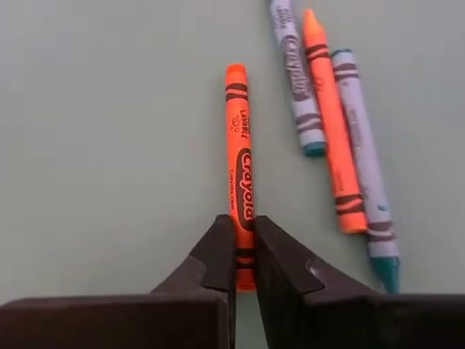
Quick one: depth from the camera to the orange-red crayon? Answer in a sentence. The camera is separated from the orange-red crayon by 0.106 meters.
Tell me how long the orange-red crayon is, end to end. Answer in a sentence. In the real world, the longest dimension of the orange-red crayon is about 0.081 meters.
